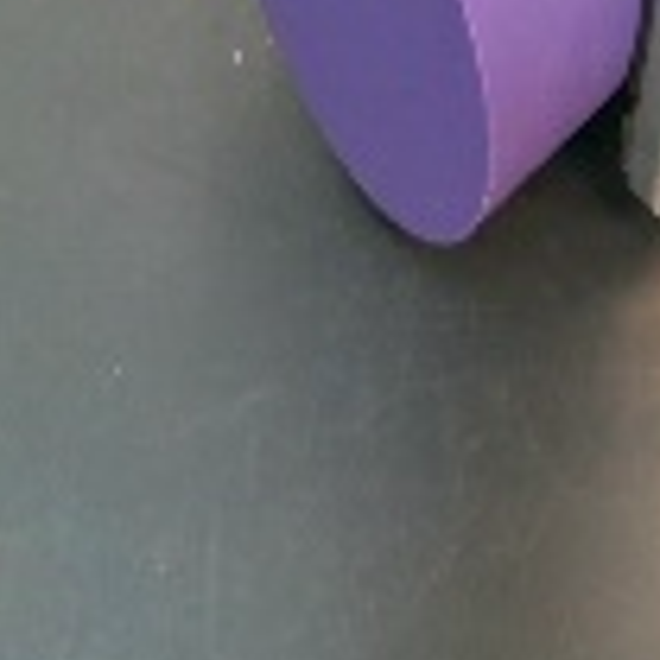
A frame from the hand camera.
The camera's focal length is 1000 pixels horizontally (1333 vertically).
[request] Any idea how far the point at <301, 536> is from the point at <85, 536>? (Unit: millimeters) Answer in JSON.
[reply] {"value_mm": 26}
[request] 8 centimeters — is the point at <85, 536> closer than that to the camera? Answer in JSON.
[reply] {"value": false}
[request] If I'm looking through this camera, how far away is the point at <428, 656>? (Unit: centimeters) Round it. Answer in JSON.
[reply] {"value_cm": 12}
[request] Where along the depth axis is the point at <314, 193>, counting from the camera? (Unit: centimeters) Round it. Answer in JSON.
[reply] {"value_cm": 15}
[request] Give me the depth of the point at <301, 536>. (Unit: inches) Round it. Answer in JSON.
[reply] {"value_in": 5}
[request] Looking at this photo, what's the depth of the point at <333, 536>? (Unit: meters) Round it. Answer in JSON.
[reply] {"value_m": 0.12}
